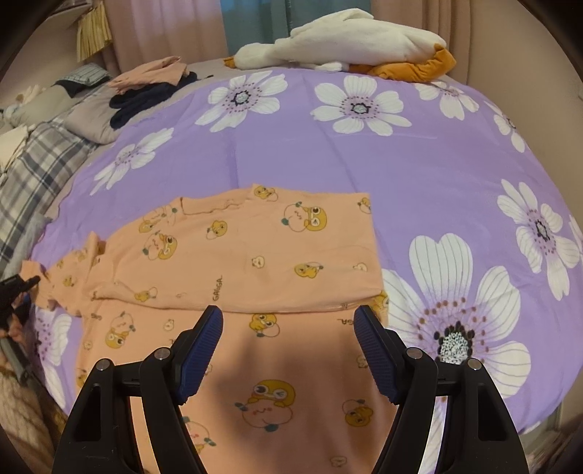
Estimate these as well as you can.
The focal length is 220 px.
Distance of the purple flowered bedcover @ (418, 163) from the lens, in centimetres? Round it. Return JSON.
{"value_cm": 30}

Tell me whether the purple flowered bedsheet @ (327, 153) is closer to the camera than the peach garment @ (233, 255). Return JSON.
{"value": false}

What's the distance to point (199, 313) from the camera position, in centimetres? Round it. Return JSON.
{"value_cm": 19}

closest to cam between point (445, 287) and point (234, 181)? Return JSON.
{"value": "point (445, 287)"}

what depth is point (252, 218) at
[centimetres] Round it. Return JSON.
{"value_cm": 24}

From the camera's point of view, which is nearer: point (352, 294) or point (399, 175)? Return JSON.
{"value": "point (352, 294)"}

